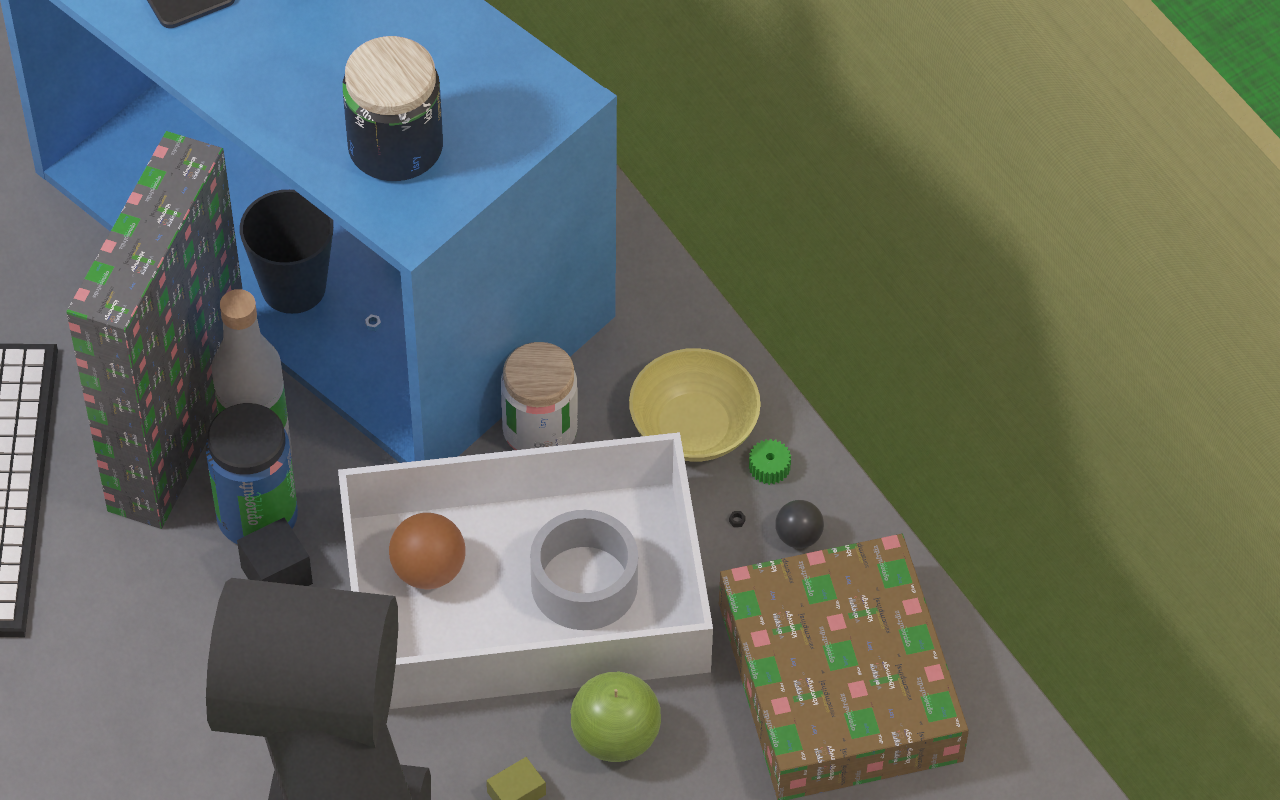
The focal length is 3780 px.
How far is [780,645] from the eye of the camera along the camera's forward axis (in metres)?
3.21

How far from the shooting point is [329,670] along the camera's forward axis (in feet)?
8.65

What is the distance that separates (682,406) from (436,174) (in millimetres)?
385

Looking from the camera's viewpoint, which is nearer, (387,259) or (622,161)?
(387,259)

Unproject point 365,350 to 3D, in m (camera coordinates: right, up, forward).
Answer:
(-0.249, 0.045, 3.427)

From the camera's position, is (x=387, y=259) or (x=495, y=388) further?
(x=495, y=388)

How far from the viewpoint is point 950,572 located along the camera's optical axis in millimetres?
4130

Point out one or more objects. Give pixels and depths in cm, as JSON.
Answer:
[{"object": "bowl", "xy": [696, 401], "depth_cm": 341.0}, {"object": "ball", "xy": [427, 550], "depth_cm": 324.9}]

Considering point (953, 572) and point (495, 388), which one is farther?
point (953, 572)

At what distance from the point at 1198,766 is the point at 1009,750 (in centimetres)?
62.4

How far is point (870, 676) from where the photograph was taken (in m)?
3.19

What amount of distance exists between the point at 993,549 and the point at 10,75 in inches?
45.15

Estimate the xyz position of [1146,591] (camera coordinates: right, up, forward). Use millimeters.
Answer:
(496, -188, 3701)

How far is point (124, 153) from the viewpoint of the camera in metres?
3.55

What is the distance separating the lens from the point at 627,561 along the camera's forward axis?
328.4 centimetres

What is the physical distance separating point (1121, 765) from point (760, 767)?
85.8 centimetres

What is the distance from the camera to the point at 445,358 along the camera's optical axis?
3239 mm

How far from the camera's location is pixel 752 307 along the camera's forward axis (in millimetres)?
4279
